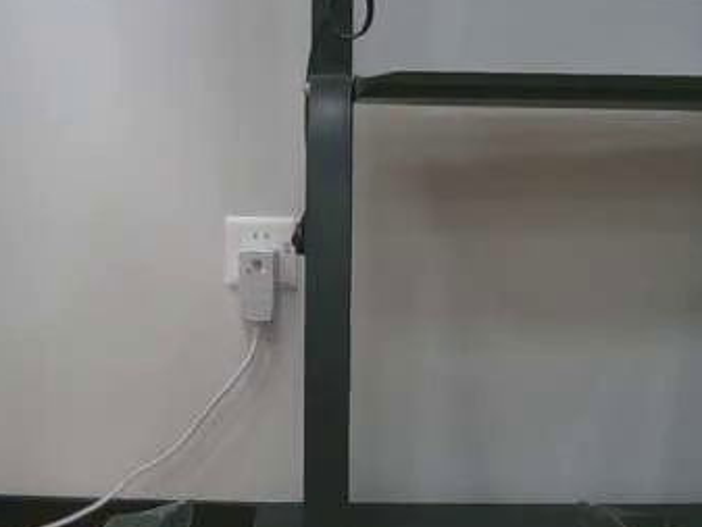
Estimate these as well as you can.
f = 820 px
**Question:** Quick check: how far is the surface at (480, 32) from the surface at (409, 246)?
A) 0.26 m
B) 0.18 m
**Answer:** A) 0.26 m

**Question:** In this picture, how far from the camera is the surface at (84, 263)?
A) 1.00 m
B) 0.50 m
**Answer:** A) 1.00 m

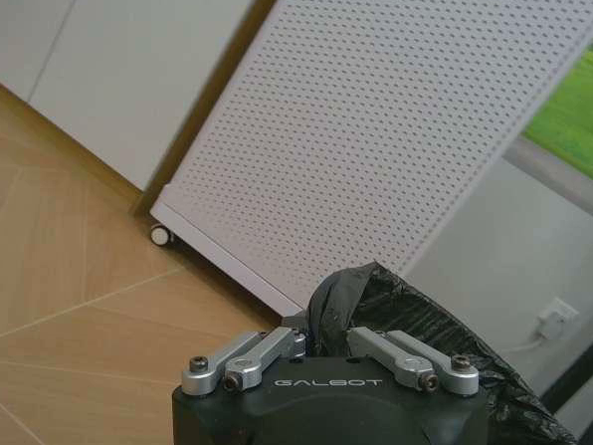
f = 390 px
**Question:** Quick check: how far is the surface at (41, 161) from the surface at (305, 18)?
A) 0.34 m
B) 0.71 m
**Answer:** B) 0.71 m

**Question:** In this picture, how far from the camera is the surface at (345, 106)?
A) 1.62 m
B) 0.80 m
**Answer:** B) 0.80 m

